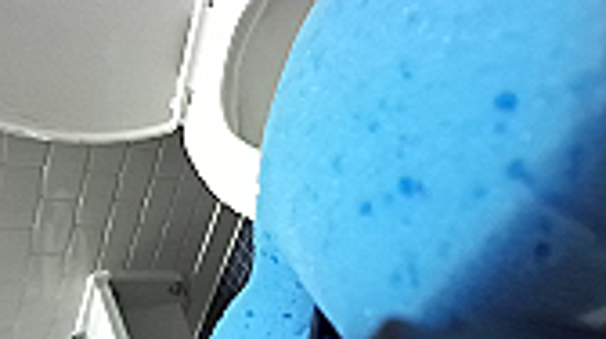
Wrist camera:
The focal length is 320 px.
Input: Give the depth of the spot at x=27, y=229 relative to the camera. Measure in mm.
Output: 744 millimetres.
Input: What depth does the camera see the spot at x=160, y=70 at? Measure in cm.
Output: 49.5 centimetres.
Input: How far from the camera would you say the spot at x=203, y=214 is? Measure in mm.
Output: 1037 millimetres.
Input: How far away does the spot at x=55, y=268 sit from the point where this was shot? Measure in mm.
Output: 825 millimetres.
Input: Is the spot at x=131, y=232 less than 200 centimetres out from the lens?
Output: Yep.
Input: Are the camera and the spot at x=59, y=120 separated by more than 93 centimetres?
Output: Nope.
